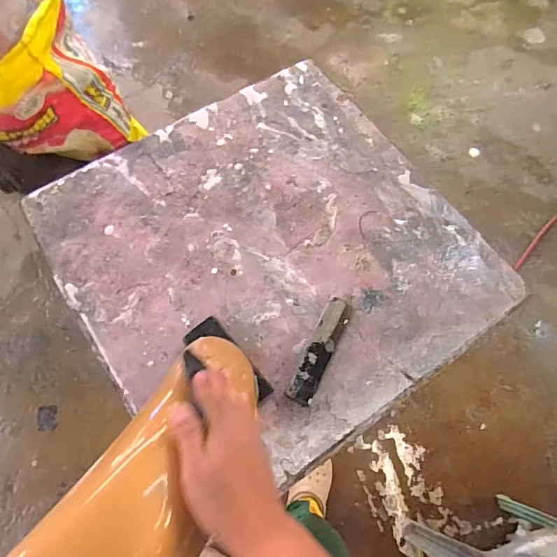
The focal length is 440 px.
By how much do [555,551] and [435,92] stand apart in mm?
1581

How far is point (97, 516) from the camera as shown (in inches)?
14.17

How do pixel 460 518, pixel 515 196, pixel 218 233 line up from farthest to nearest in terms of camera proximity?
pixel 515 196, pixel 460 518, pixel 218 233

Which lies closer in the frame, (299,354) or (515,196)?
(299,354)

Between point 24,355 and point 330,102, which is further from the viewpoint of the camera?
point 24,355

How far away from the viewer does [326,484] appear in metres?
1.170

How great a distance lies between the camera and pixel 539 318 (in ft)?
4.848

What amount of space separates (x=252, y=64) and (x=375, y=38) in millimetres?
566

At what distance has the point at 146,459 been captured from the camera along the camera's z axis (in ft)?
1.287

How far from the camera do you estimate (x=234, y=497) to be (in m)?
0.363

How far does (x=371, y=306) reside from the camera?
66.2 centimetres

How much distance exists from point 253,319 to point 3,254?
3.889ft

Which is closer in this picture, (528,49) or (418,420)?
(418,420)

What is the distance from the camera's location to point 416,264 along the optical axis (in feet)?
2.267

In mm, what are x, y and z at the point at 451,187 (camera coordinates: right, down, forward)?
(626, -330, 1584)

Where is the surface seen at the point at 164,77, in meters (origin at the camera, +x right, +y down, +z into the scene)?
(-0.454, -0.798, 1.739)

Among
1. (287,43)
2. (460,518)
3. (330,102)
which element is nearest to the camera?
(330,102)

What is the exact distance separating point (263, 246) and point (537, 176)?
1387mm

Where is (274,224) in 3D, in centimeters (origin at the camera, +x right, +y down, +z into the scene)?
(-0.6, -8.8, 71.3)

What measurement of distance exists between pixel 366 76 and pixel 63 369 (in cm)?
154.3

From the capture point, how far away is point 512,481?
4.029 feet

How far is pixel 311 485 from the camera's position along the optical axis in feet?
3.783

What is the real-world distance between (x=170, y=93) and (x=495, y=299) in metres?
1.471
